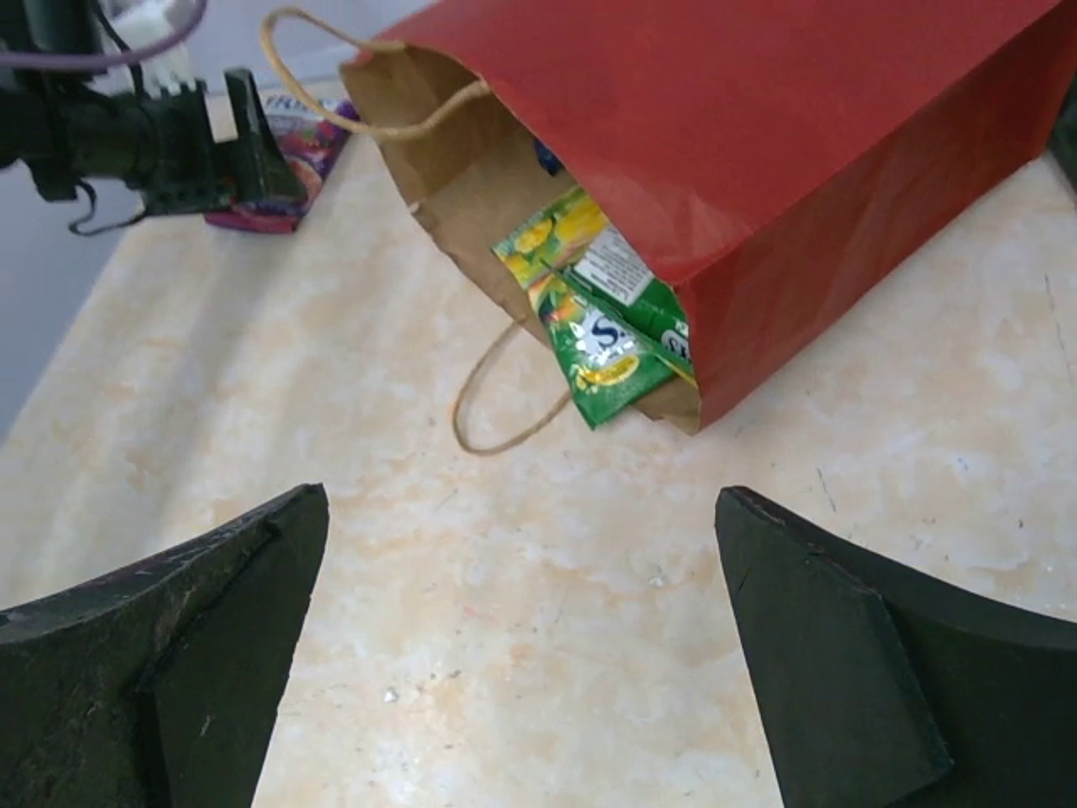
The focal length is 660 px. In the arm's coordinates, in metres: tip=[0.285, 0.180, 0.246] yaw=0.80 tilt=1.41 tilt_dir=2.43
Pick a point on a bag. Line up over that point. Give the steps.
Bag: pixel (776, 147)
Going straight down, the gripper lands at: (689, 659)
Error right in the image ≈ 0.080 m
Error up in the image ≈ 0.160 m
Image right, in the arm's axes = (cos(yaw), sin(yaw)) = (cos(0.80), sin(0.80)) = (0.697, 0.717)
Image up, in the arm's axes = (-sin(yaw), cos(yaw)) = (-0.717, 0.697)
Move = error right * image right + error up * image up = 0.080 * (0.697, 0.717) + 0.160 * (-0.717, 0.697) = (-0.059, 0.169) m
Goal = tip + move = (0.285, 0.180) + (-0.059, 0.169) = (0.226, 0.349) m
Length of the move = sqrt((-0.059)^2 + 0.169^2) = 0.179 m
Already lined up (within 0.02 m)? 0.179 >= 0.02, so no
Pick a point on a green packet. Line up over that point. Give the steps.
Green packet: pixel (611, 369)
Going straight down, the gripper lands at: (689, 659)
Error right in the image ≈ -0.023 m
Error up in the image ≈ 0.162 m
Image right, in the arm's axes = (cos(yaw), sin(yaw)) = (cos(0.80), sin(0.80)) = (0.697, 0.717)
Image up, in the arm's axes = (-sin(yaw), cos(yaw)) = (-0.717, 0.697)
Move = error right * image right + error up * image up = -0.023 * (0.697, 0.717) + 0.162 * (-0.717, 0.697) = (-0.132, 0.096) m
Goal = tip + move = (0.285, 0.180) + (-0.132, 0.096) = (0.153, 0.276) m
Length of the move = sqrt((-0.132)^2 + 0.096^2) = 0.163 m
Already lined up (within 0.02 m)? 0.163 >= 0.02, so no
